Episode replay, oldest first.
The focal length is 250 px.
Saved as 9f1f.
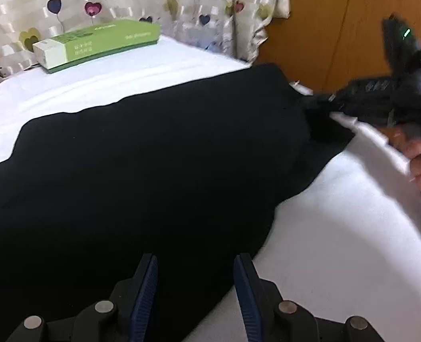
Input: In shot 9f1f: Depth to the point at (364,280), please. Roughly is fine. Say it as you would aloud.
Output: fourteen centimetres
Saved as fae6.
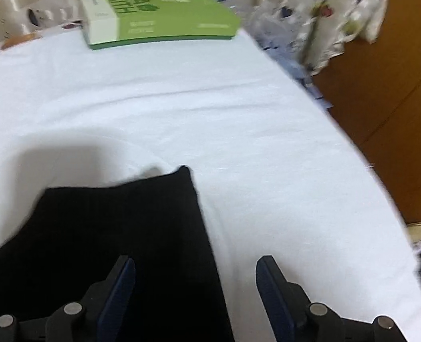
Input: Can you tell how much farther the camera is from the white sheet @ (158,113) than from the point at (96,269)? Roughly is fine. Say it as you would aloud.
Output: ten centimetres
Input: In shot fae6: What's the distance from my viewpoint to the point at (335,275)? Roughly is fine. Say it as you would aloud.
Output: twenty centimetres
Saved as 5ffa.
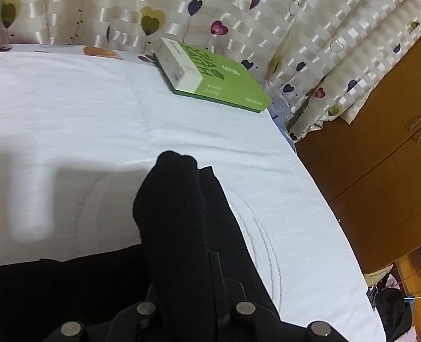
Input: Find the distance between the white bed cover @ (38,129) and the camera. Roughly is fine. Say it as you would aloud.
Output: twenty-two centimetres
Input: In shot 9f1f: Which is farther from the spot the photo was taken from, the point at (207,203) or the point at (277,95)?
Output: the point at (277,95)
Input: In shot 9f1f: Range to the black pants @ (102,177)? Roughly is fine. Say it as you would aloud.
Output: sixteen centimetres
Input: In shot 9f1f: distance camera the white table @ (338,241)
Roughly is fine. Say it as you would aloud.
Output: sixteen centimetres
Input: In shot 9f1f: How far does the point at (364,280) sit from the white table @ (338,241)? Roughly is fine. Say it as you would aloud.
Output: four centimetres
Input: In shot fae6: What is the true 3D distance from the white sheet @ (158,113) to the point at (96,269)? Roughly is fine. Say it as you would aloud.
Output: sixteen centimetres
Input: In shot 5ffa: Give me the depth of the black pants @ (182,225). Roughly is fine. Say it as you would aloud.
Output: ten centimetres
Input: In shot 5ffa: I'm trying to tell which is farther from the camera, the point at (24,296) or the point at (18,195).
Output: the point at (18,195)
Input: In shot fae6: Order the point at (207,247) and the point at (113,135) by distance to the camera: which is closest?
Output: the point at (207,247)
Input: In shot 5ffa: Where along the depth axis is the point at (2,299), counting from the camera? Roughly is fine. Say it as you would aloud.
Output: eleven centimetres
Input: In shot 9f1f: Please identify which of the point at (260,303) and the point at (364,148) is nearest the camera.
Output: the point at (260,303)
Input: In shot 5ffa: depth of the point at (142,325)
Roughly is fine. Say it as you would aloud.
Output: seven centimetres
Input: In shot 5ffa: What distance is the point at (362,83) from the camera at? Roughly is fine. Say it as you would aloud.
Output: eighty-four centimetres
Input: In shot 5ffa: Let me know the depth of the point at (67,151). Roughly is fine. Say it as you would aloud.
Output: twenty-two centimetres
